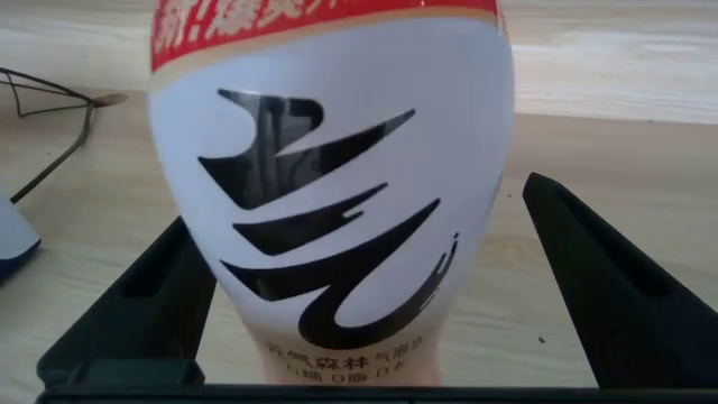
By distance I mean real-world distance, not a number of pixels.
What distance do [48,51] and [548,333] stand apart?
678 mm

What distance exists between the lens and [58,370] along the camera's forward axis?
0.060m

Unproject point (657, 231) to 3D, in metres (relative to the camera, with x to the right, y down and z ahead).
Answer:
(0.202, 0.021, 0.248)

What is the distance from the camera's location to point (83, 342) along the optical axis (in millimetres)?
65

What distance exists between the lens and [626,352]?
75 millimetres

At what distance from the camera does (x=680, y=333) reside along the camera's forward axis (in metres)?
0.067

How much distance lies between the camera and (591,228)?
9.1 centimetres

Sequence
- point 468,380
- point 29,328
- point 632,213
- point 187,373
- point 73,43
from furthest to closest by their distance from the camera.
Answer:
1. point 73,43
2. point 632,213
3. point 29,328
4. point 468,380
5. point 187,373

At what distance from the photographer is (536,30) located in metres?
0.337

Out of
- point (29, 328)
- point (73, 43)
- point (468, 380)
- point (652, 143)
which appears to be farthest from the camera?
point (73, 43)

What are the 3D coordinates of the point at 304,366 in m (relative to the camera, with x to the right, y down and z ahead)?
(-0.011, 0.034, 0.076)

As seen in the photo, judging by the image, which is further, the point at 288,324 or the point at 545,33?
the point at 545,33

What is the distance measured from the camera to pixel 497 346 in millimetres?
189

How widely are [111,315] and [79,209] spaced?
294 millimetres

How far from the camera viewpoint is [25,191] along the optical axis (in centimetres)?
31.8

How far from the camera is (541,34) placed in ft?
1.110

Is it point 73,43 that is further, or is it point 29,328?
point 73,43

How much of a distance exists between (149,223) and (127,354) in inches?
9.72

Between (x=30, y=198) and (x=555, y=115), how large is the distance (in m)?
0.499

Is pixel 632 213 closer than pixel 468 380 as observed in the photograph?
No

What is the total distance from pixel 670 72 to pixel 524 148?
14.9 cm

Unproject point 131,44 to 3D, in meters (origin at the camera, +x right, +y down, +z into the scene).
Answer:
(-0.293, -0.202, 0.473)
